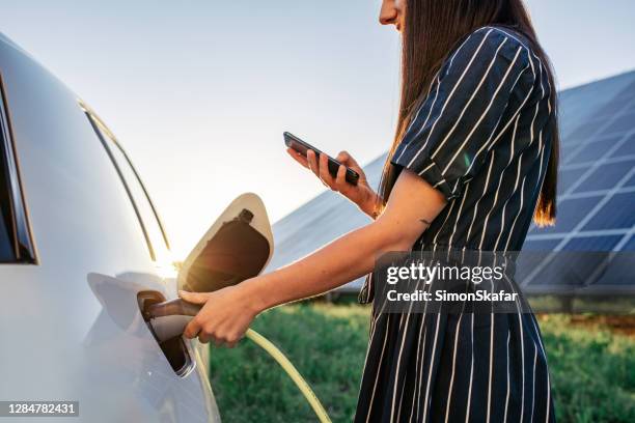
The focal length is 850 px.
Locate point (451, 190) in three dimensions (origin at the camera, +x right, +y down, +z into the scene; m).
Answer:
(0.20, -0.03, 1.26)

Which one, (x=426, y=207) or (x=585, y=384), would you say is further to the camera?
(x=585, y=384)

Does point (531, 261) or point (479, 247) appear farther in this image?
point (531, 261)

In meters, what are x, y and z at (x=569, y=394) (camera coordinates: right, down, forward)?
(1.77, 1.29, 5.95)

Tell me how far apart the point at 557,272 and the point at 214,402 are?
291 inches

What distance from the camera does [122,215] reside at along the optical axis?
5.25 feet

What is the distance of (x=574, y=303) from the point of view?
8.52 m

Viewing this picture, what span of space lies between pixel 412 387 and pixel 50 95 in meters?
0.77

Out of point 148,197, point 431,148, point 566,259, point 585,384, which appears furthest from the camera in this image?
point 566,259

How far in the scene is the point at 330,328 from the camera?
341 inches

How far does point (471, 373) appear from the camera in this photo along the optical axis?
1.26 metres

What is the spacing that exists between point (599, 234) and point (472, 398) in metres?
7.67

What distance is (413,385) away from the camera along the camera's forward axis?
1304mm

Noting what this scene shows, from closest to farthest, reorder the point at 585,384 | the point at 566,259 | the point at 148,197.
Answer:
the point at 148,197 < the point at 585,384 < the point at 566,259

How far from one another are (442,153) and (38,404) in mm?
662

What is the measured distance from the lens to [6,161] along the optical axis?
44.9 inches

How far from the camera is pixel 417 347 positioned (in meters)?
1.30

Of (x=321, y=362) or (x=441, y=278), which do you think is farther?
(x=321, y=362)

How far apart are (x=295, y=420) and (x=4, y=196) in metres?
4.66

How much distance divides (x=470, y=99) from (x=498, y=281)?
293mm

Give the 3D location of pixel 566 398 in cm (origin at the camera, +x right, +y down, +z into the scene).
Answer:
(173, 130, 589)

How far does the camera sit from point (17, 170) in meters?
1.14

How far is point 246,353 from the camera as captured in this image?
24.7 ft
